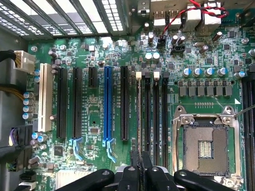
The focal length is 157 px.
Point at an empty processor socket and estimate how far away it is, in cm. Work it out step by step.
Position in the image: (205, 145)
Opposite edges: (206, 124), (206, 174)
Size in pixels = 174 - 124 = 50 px
Real size ≈ 5.8 cm
Depth = focal length * real size / size in pixels = 157 * 5.8 / 50 = 18.2 cm
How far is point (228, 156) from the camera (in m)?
0.180
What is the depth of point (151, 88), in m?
0.194
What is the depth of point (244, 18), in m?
0.182
